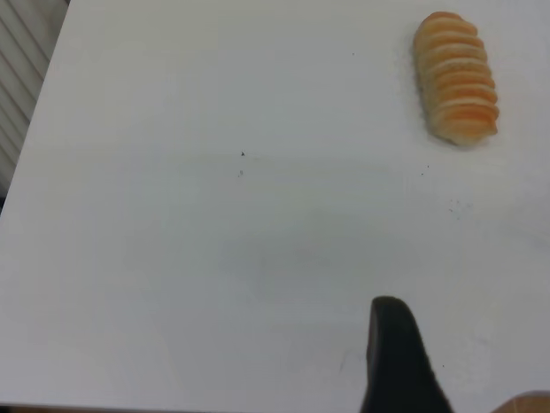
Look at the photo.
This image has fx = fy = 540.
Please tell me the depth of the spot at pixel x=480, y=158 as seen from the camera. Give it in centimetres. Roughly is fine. About 50 cm.
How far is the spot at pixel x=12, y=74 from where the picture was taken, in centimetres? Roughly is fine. About 74 cm.
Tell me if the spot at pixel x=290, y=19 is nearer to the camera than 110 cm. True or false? True.
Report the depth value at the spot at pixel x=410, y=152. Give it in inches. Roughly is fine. I'd estimate 20 in.
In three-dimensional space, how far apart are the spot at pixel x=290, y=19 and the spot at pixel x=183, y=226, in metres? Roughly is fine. It's about 0.27 m.
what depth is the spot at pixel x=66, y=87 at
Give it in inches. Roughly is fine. 22 in or so.
